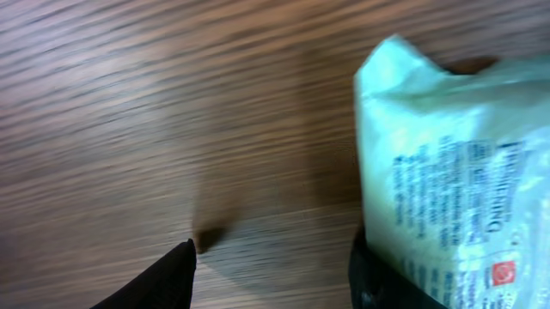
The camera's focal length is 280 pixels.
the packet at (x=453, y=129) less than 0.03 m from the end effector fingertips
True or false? false
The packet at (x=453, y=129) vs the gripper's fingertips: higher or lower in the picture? higher
